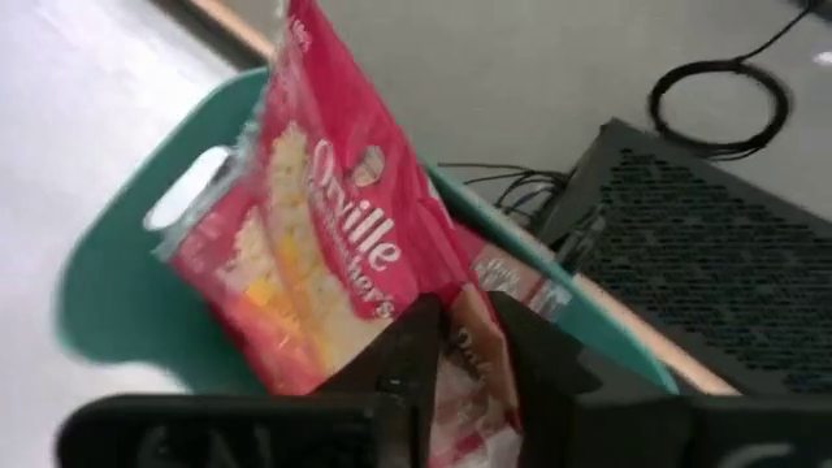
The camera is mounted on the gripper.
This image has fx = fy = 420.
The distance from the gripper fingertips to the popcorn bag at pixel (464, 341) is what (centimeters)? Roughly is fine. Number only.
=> 1
